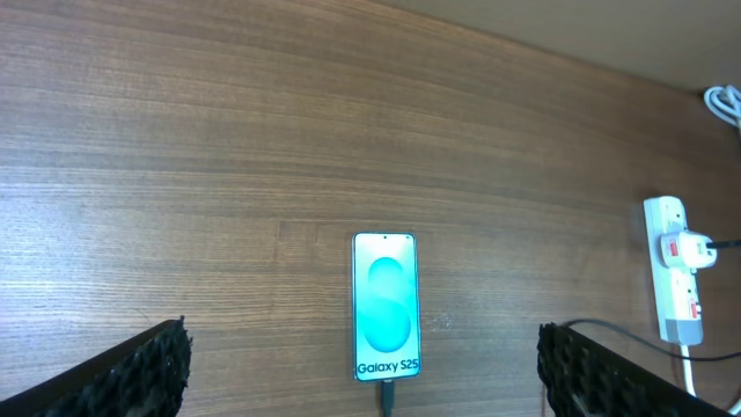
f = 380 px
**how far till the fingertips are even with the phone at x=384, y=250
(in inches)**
10 in

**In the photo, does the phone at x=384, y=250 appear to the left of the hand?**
No

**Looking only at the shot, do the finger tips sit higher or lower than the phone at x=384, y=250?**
Lower

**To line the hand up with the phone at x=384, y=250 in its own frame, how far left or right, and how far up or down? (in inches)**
Right: 1 in / down: 6 in

